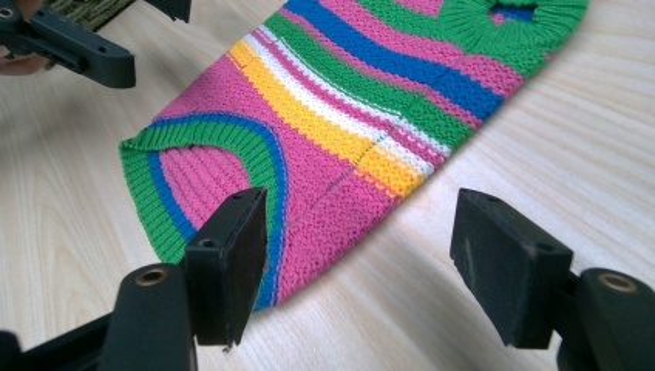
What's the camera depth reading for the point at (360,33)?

The estimated depth of the point at (360,33) from the camera is 19.4 cm.

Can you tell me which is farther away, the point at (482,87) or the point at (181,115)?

Given the point at (482,87) and the point at (181,115), the farther one from the lens is the point at (181,115).

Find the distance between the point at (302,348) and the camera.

The z-distance from the camera to the point at (302,348) is 13.7 cm.

